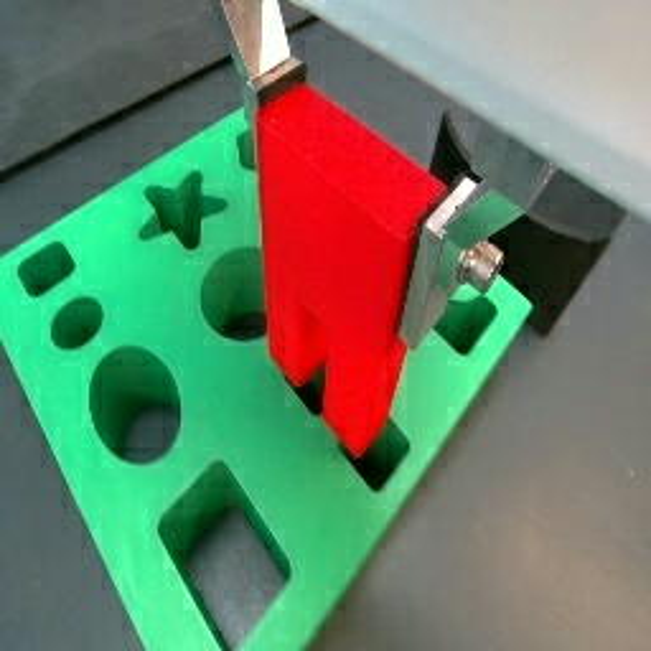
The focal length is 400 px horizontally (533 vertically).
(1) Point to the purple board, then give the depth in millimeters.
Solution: I don't see a purple board.
